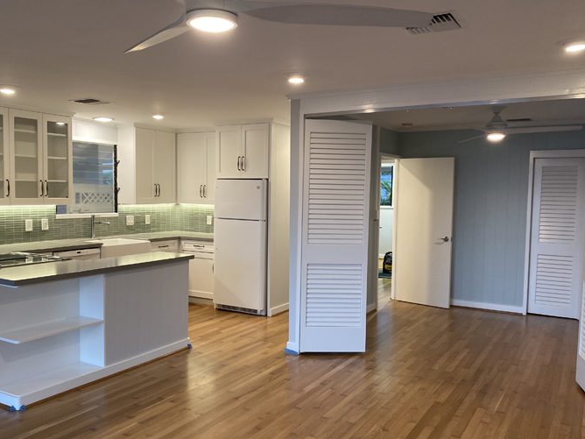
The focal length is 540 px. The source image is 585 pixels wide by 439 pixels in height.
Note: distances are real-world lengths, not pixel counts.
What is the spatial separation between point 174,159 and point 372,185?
2.74 m

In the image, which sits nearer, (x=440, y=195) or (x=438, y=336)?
(x=438, y=336)

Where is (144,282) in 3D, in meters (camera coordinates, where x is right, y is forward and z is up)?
(-1.25, 4.52, -0.53)

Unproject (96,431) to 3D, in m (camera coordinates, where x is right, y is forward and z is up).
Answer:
(-1.20, 3.24, -1.29)

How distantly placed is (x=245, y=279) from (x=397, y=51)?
374 cm

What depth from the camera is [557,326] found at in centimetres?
619

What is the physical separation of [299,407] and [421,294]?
3859 millimetres

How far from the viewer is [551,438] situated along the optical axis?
3.32 m

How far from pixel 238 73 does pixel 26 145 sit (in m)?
2.95

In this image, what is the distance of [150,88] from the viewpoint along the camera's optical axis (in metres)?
4.47

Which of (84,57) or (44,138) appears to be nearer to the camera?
(84,57)

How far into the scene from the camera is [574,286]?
21.3ft

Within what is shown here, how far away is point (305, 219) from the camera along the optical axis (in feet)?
15.9

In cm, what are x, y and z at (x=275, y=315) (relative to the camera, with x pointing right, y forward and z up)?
(-20, 642, -115)

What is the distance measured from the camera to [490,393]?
4062mm

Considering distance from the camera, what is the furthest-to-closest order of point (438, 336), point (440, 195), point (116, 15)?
point (440, 195) > point (438, 336) > point (116, 15)

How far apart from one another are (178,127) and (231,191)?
4.48ft

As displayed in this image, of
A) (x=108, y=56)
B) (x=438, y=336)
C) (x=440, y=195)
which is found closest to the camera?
(x=108, y=56)

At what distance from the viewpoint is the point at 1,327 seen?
365 centimetres

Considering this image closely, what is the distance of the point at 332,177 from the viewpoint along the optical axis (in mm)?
4837

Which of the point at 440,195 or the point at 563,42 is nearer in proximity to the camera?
the point at 563,42

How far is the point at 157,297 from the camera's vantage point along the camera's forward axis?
15.3 feet

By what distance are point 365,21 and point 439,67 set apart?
2005 mm
